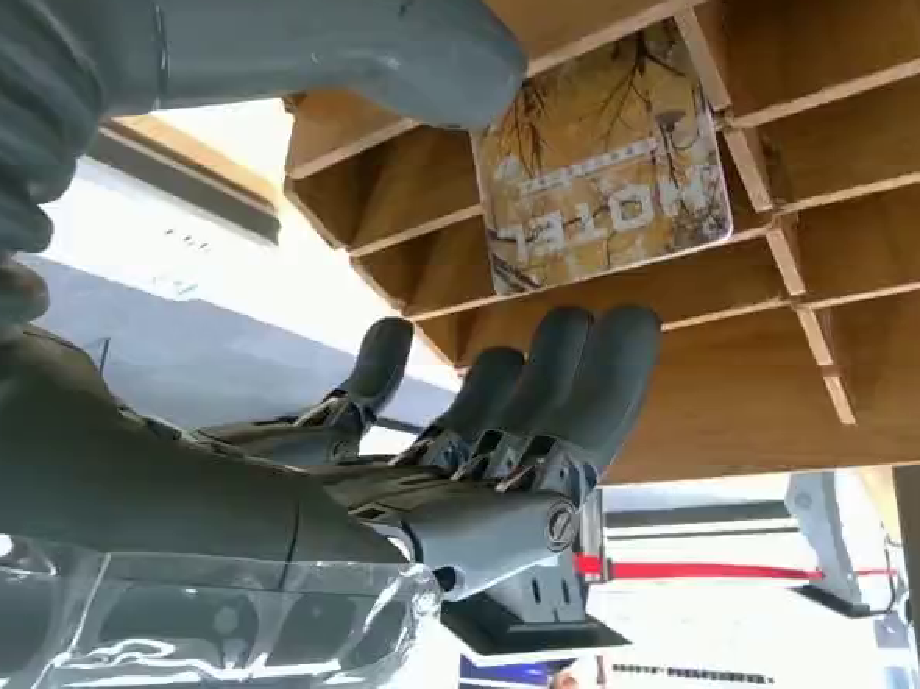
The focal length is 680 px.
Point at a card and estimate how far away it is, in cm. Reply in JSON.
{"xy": [605, 159], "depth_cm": 13.6}
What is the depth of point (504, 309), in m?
0.20
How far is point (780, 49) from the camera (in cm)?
12.6
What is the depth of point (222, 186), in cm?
30.4
